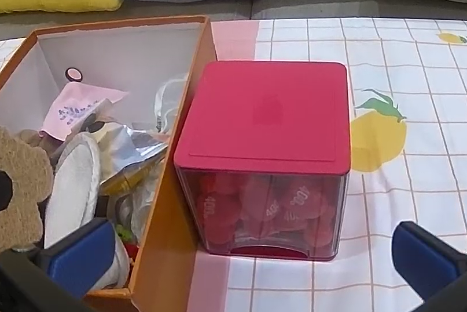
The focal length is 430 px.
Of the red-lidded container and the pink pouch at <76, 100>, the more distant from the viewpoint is the pink pouch.
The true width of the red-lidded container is 5 inches.
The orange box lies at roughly 18 inches from the camera.
